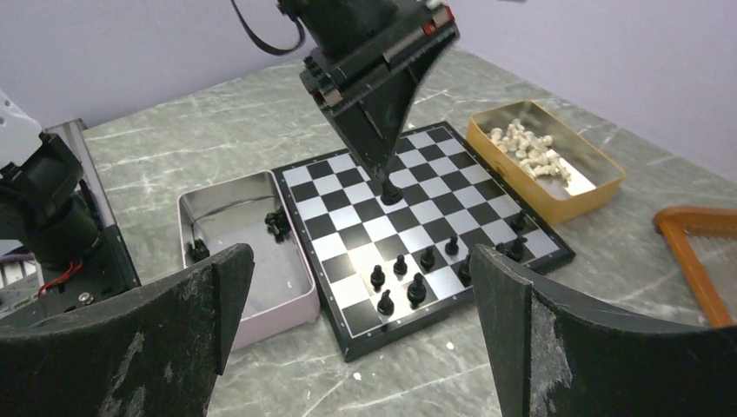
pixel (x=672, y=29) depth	504 mm
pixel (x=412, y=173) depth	513 mm
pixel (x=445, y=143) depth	557 mm
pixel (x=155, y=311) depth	84 mm
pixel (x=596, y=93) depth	624 mm
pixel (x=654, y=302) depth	400 mm
